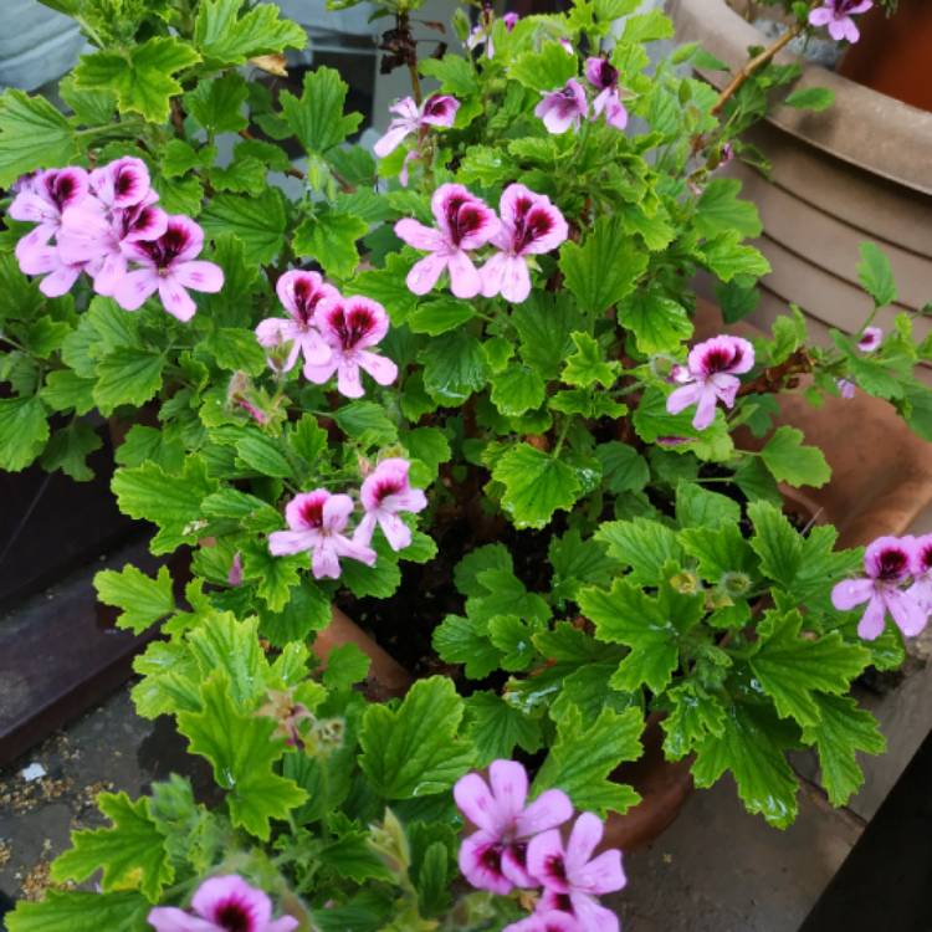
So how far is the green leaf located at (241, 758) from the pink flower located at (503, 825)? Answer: 104 mm
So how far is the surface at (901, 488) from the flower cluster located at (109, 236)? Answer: 489 mm
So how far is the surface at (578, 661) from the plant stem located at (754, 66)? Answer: 418 mm
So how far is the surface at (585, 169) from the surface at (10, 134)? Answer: 293 mm
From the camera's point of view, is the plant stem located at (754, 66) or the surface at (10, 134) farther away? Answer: the plant stem located at (754, 66)
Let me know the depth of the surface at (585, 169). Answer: 784 mm
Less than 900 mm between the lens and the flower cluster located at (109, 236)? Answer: yes
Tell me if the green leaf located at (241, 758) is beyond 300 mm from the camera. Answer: yes
